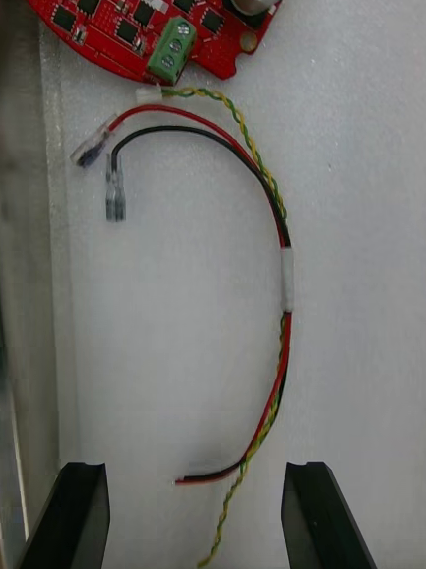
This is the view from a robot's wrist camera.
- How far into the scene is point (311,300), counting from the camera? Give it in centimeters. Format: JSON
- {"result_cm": 15.7}
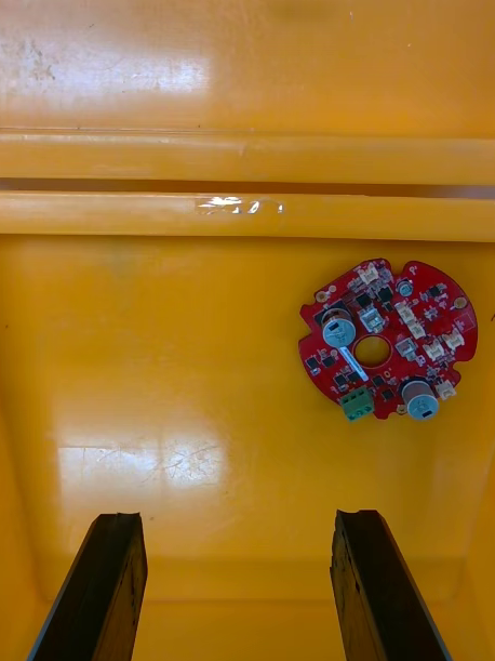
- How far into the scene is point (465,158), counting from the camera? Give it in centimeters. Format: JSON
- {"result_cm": 14.3}
